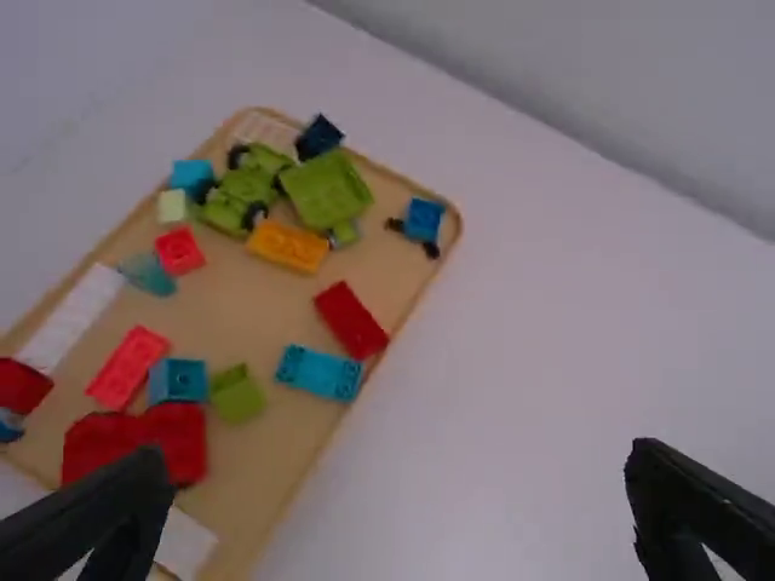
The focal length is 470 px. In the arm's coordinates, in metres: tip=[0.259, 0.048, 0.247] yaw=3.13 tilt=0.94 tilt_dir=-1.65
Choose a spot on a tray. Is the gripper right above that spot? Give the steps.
Tray: pixel (260, 317)
Going straight down, the gripper lands at: (364, 519)
Error right in the picture: about -0.093 m
Error up in the picture: about 0.156 m
Picture right, in the arm's axes = (cos(yaw), sin(yaw)) = (cos(3.13), sin(3.13)) = (-1.000, 0.012)
Picture up, in the arm's axes = (-sin(yaw), cos(yaw)) = (-0.012, -1.000)
Move = error right * picture right + error up * picture up = -0.093 * (-1.000, 0.012) + 0.156 * (-0.012, -1.000) = (0.091, -0.157) m
New position = tip + move = (0.259, 0.048) + (0.091, -0.157) = (0.350, -0.109) m
Length of the move = sqrt(0.091^2 + (-0.157)^2) = 0.181 m
Lined up (within 0.02 m)? 0.181 >= 0.02, so no
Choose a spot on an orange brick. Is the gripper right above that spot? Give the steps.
Orange brick: pixel (288, 247)
Going straight down, the gripper lands at: (364, 519)
Error right in the picture: about -0.072 m
Error up in the picture: about 0.215 m
Picture right, in the arm's axes = (cos(yaw), sin(yaw)) = (cos(3.13), sin(3.13)) = (-1.000, 0.012)
Picture up, in the arm's axes = (-sin(yaw), cos(yaw)) = (-0.012, -1.000)
Move = error right * picture right + error up * picture up = -0.072 * (-1.000, 0.012) + 0.215 * (-0.012, -1.000) = (0.069, -0.216) m
New position = tip + move = (0.259, 0.048) + (0.069, -0.216) = (0.328, -0.168) m
Length of the move = sqrt(0.069^2 + (-0.216)^2) = 0.227 m
Lined up (within 0.02 m)? 0.227 >= 0.02, so no
